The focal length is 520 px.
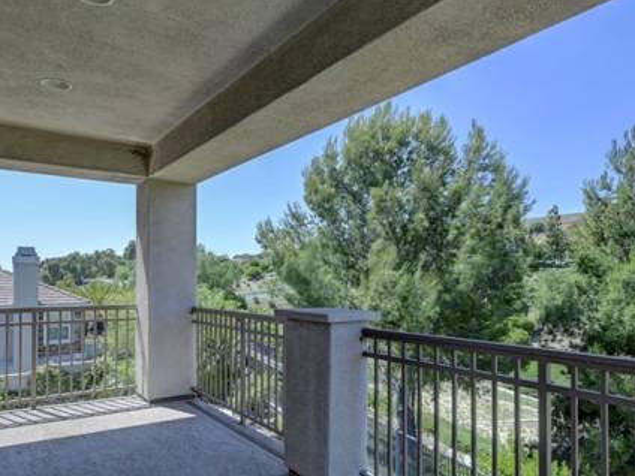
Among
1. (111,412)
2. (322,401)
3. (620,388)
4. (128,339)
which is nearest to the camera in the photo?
(322,401)

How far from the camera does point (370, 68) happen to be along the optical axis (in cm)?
262

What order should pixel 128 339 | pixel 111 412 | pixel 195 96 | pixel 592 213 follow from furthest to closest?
pixel 592 213 > pixel 128 339 > pixel 111 412 > pixel 195 96

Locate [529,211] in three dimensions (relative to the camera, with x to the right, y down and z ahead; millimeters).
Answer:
(5383, -650, 12918)

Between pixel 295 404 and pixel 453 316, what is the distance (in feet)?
31.6

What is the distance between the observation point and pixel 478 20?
83.6 inches

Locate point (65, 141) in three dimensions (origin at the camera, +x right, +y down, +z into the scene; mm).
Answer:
(-2303, -872, 4993)

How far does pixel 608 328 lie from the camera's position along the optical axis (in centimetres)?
1084

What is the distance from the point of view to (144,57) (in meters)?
3.28

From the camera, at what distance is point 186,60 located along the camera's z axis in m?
3.29

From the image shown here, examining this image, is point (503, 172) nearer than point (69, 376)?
No

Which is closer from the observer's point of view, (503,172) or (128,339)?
(128,339)

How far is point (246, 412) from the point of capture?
432 cm

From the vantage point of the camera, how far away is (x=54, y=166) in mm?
4986

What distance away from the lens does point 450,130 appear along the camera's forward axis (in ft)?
45.6

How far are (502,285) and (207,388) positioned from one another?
29.3 ft

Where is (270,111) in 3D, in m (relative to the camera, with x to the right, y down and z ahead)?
(-0.28, -0.78, 3.31)

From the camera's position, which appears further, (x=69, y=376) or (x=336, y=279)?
(x=336, y=279)

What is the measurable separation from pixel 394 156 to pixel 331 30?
39.0 feet

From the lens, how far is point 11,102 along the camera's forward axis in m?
4.18

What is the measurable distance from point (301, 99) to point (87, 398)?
13.2 ft

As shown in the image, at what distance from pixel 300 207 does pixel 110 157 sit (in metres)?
9.74

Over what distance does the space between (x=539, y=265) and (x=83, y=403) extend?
35.1ft
